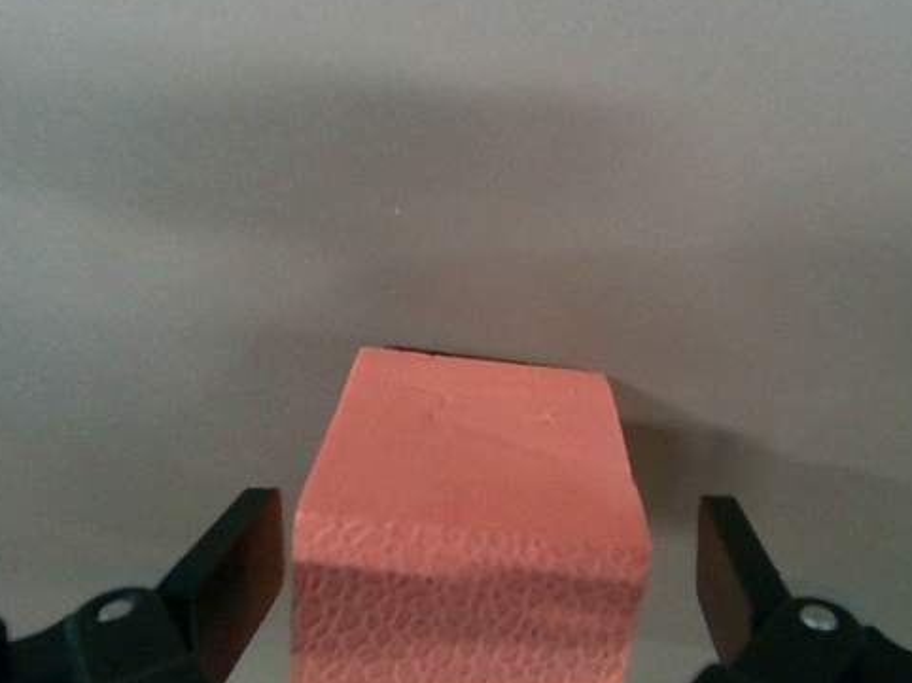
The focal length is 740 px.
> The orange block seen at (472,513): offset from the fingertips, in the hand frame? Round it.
0 cm to the left, 2 cm up and 4 cm back, gripper frame.
